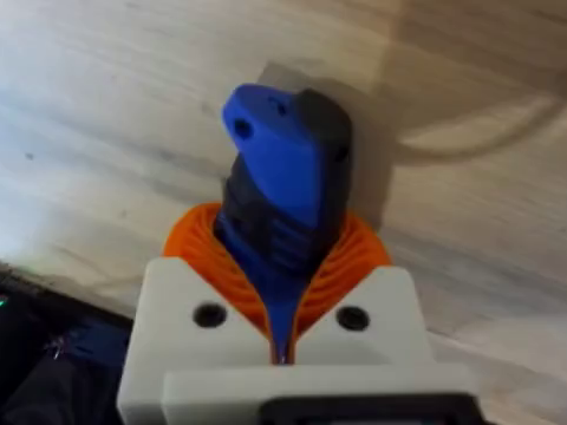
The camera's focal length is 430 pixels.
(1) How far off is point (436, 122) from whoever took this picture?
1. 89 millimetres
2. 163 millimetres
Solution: 2.
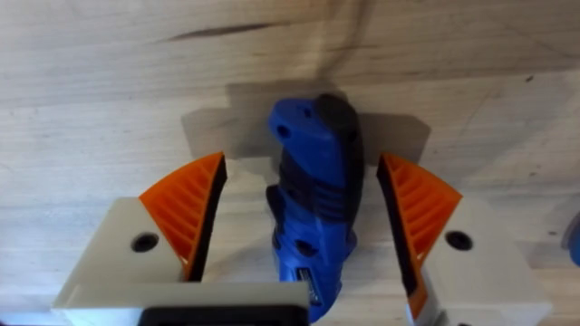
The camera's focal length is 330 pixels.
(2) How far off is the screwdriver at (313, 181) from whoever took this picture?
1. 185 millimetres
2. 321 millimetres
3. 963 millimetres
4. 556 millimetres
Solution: 1.
